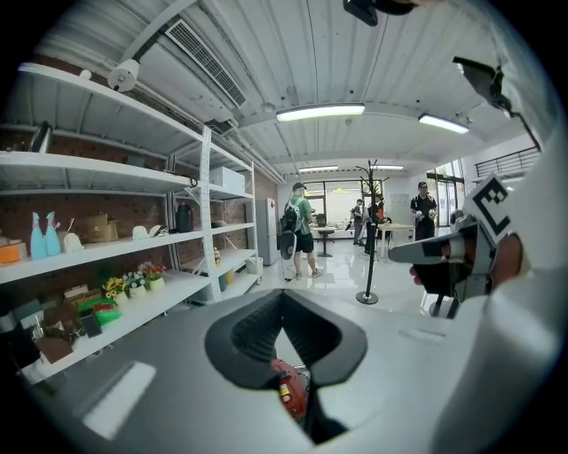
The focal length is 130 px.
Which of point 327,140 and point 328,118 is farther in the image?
point 327,140

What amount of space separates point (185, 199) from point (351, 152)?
375.9 centimetres

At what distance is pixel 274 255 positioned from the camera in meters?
2.976

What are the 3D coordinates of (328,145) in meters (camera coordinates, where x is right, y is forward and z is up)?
(1.076, 2.857, 2.000)

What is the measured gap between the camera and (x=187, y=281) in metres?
0.902

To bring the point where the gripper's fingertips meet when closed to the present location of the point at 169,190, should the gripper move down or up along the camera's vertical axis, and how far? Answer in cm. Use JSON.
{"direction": "up", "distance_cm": 37.6}

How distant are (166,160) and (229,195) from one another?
32.63 inches

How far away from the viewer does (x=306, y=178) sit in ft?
16.190

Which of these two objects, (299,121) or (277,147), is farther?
(277,147)

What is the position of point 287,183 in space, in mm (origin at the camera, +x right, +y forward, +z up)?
(148, 5126, 1754)

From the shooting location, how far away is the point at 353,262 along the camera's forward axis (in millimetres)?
2576

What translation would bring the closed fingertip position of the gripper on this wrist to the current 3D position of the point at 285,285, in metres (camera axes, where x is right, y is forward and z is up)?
(0.008, 1.788, -0.803)

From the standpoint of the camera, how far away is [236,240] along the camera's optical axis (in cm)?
246.1

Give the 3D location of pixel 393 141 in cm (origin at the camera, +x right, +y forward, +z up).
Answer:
(252.7, 226.4, 201.7)

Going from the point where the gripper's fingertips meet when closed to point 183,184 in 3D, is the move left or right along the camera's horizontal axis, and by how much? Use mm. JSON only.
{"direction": "left", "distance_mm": 711}

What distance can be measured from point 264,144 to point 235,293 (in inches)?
118.19

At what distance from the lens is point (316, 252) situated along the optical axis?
3537mm

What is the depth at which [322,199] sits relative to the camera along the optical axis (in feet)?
16.103

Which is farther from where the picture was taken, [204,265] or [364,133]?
[364,133]

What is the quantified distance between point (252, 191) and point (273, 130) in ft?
4.826

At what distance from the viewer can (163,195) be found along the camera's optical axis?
1.035 m

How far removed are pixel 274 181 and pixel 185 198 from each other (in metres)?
3.816

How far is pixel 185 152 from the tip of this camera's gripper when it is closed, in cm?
159.8

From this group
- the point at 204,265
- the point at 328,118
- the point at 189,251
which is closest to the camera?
the point at 204,265

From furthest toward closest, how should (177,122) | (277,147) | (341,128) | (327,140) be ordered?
(277,147) > (327,140) > (341,128) > (177,122)

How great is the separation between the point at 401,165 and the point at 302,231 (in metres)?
3.904

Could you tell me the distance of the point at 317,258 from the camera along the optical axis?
3082 mm
